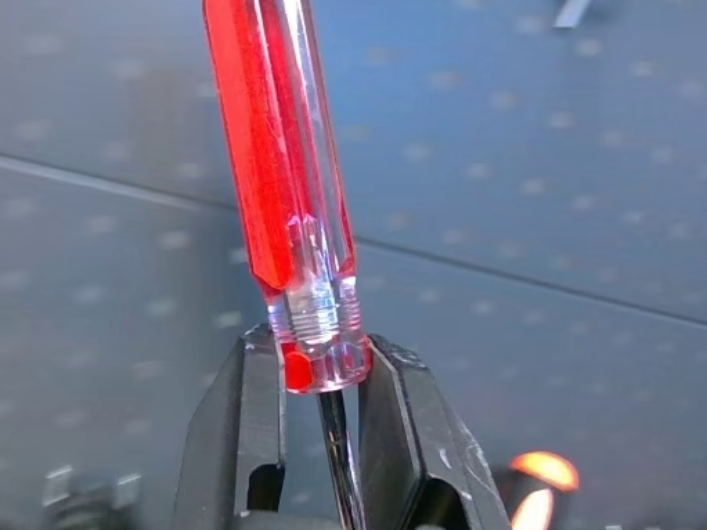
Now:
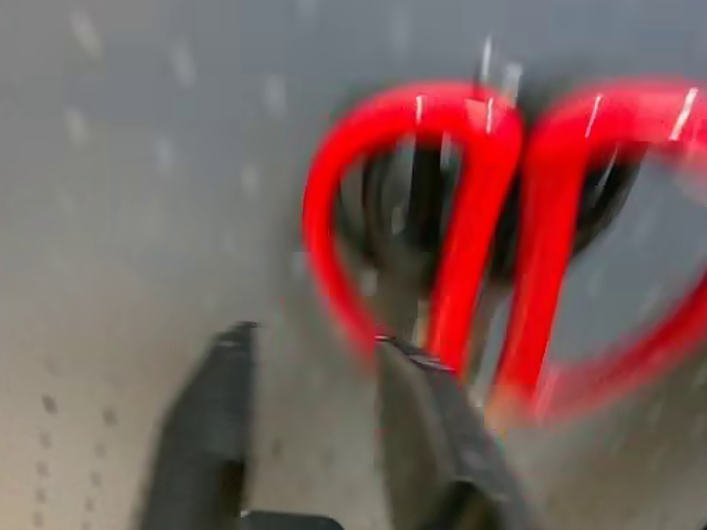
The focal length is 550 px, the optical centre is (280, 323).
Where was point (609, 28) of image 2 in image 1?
[166, 472]
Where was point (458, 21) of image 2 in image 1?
[66, 482]
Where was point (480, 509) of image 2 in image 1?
on the gripper
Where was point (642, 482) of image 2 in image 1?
out of view
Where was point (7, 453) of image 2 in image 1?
out of view
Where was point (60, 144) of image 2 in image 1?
out of view
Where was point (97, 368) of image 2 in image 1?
out of view
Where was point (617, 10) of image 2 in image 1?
[166, 463]
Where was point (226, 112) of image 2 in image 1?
out of view
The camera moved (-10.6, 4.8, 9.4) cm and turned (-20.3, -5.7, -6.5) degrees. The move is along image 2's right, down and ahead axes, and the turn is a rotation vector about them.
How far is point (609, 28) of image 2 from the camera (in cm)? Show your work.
Match in image 1: (166, 472)
Lens distortion: small
Corrected for the turn = (166, 472) rotated by (20.3, 5.7, 6.5) degrees = (220, 263)
Disparity in x = 220 − 609 = -389 px
Pixels from centre = 220 − 280 = -60 px
Depth = (focal length × move right − pixels from centre × move ahead) ÷ disparity = (550 × (-10.6) − (-60) × 9.4) ÷ (-389) = (-5830 − (-564)) ÷ (-389) = -5266 ÷ (-389) = 13.5 cm
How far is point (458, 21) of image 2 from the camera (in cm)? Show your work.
Match in image 1: (66, 482)
Lens distortion: small
Corrected for the turn = (66, 482) rotated by (20.3, 5.7, 6.5) degrees = (128, 261)
Disparity in x = 128 − 458 = -330 px
Pixels from centre = 128 − 280 = -152 px
Depth = (focal length × move right − pixels from centre × move ahead) ÷ disparity = (550 × (-10.6) − (-152) × 9.4) ÷ (-330) = (-5830 − (-1428.8)) ÷ (-330) = -4401.2 ÷ (-330) = 13.3 cm
